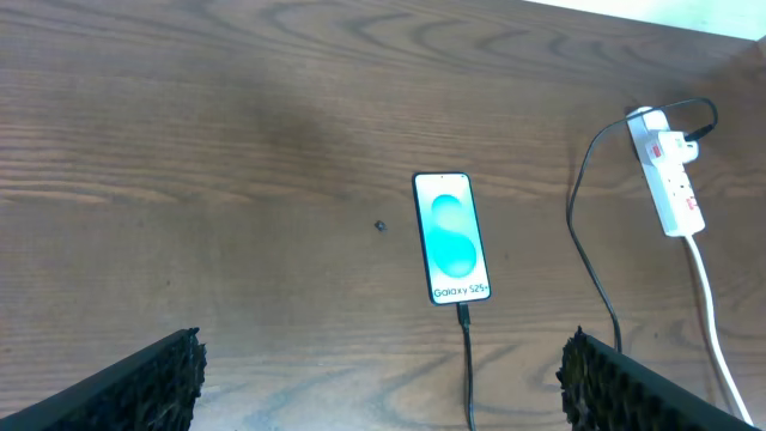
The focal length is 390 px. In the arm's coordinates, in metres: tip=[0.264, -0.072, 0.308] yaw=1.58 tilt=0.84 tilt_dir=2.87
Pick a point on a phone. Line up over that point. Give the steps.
Phone: pixel (448, 222)
Where the gripper would land: (287, 354)
Offset right in the image: about 0.174 m
Offset up in the image: about 0.153 m
Image right, in the arm's axes = (cos(yaw), sin(yaw)) = (cos(1.58), sin(1.58)) = (-0.009, 1.000)
Image up, in the arm's axes = (-sin(yaw), cos(yaw)) = (-1.000, -0.009)
Move = offset right * image right + offset up * image up = 0.174 * (-0.009, 1.000) + 0.153 * (-1.000, -0.009) = (-0.155, 0.173) m
Target = tip + move = (0.264, -0.072) + (-0.155, 0.173) = (0.109, 0.101) m
Length of the move = sqrt((-0.155)^2 + 0.173^2) = 0.232 m
Lined up already (within 0.02 m)? 0.232 >= 0.02, so no
